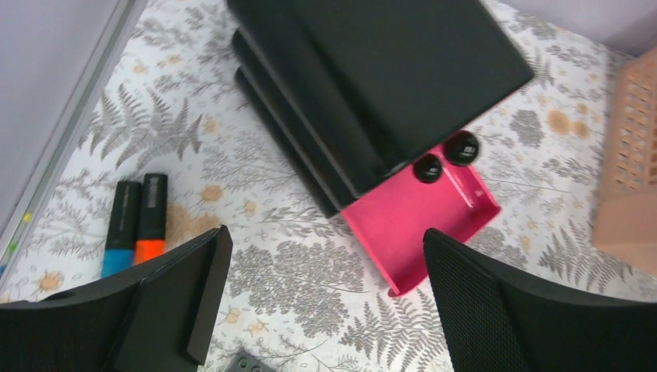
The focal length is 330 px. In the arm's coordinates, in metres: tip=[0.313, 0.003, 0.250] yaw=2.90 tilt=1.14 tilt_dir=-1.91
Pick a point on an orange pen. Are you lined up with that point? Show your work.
Orange pen: pixel (151, 232)
Spot straight below the gripper: (282, 259)
Gap right in the picture ≈ -0.136 m
Gap up in the picture ≈ 0.024 m
Picture right, in the arm's axes = (cos(yaw), sin(yaw)) = (cos(2.90), sin(2.90)) = (-0.971, 0.239)
Picture up, in the arm's axes = (-sin(yaw), cos(yaw)) = (-0.239, -0.971)
Move = gap right × picture right + gap up × picture up = -0.136 × (-0.971, 0.239) + 0.024 × (-0.239, -0.971) = (0.126, -0.056) m
Target = tip + move = (0.313, 0.003) + (0.126, -0.056) = (0.439, -0.053) m
Distance to move = √(0.126² + (-0.056)²) = 0.138 m
Lined up (within 0.02 m)? 0.138 ≥ 0.02, so no
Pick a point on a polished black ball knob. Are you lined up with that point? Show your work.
Polished black ball knob: pixel (459, 147)
Spot straight below the gripper: (282, 259)
Gap right in the picture ≈ 0.127 m
Gap up in the picture ≈ 0.082 m
Picture right, in the arm's axes = (cos(yaw), sin(yaw)) = (cos(2.90), sin(2.90)) = (-0.971, 0.239)
Picture up, in the arm's axes = (-sin(yaw), cos(yaw)) = (-0.239, -0.971)
Move = gap right × picture right + gap up × picture up = 0.127 × (-0.971, 0.239) + 0.082 × (-0.239, -0.971) = (-0.143, -0.049) m
Target = tip + move = (0.313, 0.003) + (-0.143, -0.049) = (0.170, -0.046) m
Distance to move = √((-0.143)² + (-0.049)²) = 0.151 m
Lined up (within 0.02 m)? 0.151 ≥ 0.02, so no
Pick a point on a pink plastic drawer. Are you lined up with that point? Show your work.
Pink plastic drawer: pixel (407, 207)
Spot straight below the gripper: (282, 259)
Gap right in the picture ≈ 0.148 m
Gap up in the picture ≈ 0.063 m
Picture right, in the arm's axes = (cos(yaw), sin(yaw)) = (cos(2.90), sin(2.90)) = (-0.971, 0.239)
Picture up, in the arm's axes = (-sin(yaw), cos(yaw)) = (-0.239, -0.971)
Move = gap right × picture right + gap up × picture up = 0.148 × (-0.971, 0.239) + 0.063 × (-0.239, -0.971) = (-0.159, -0.026) m
Target = tip + move = (0.313, 0.003) + (-0.159, -0.026) = (0.154, -0.023) m
Distance to move = √((-0.159)² + (-0.026)²) = 0.161 m
Lined up (within 0.02 m)? 0.161 ≥ 0.02, so no
